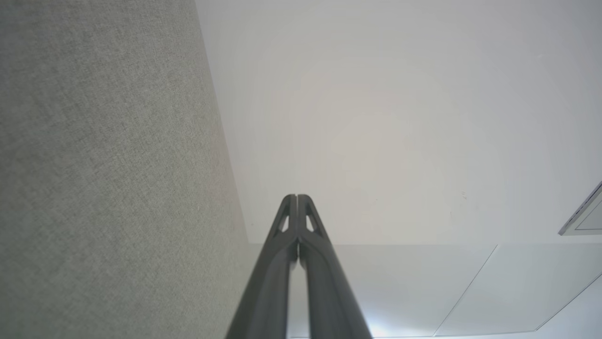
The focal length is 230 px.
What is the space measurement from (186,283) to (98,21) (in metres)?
0.24

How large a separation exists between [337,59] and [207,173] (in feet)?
1.19

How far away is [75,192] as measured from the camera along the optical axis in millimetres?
126

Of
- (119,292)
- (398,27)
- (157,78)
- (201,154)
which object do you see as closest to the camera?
(119,292)

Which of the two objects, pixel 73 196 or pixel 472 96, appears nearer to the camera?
pixel 73 196

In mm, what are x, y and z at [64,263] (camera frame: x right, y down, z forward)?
(-133, 47, 120)

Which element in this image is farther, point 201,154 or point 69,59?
point 201,154

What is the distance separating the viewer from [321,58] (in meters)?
0.48

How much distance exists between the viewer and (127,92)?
16.6cm

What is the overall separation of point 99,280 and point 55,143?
8.8cm

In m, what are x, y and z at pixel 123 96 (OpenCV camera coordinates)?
(-0.131, -0.060, 0.162)

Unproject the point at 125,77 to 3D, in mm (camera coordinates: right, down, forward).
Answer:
(-131, -75, 164)

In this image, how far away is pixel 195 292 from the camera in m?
0.26

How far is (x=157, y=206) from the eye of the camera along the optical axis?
0.20 m

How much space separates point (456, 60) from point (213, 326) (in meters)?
0.64

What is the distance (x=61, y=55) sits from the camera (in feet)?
0.39

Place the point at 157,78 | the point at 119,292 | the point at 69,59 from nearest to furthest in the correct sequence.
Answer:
1. the point at 69,59
2. the point at 119,292
3. the point at 157,78

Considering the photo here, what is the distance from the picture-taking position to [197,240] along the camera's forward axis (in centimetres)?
26.4

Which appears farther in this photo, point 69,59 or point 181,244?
point 181,244

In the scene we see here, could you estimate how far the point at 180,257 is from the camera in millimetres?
230

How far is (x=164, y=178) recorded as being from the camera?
20.7 centimetres

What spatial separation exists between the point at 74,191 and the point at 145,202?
57 mm
